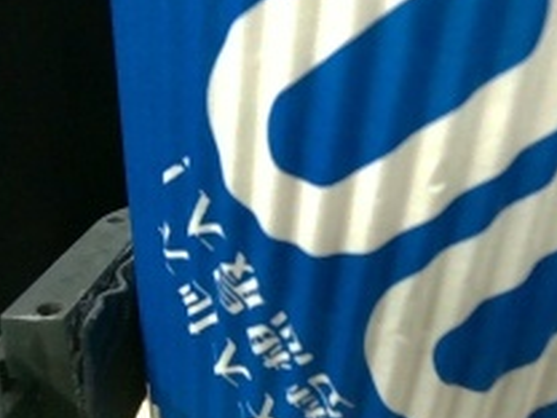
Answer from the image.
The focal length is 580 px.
In this photo, of the spot at pixel (491, 408) and the spot at pixel (119, 355), the one closer to the camera is the spot at pixel (491, 408).
Along the camera's viewing axis, the cup at pixel (408, 210) is 4.8 centimeters out.
distance from the spot at pixel (78, 46) to the cup at pixel (408, 210) is roughly 132.1 centimeters
The spot at pixel (293, 360) sits 5.6 centimeters from the camera.
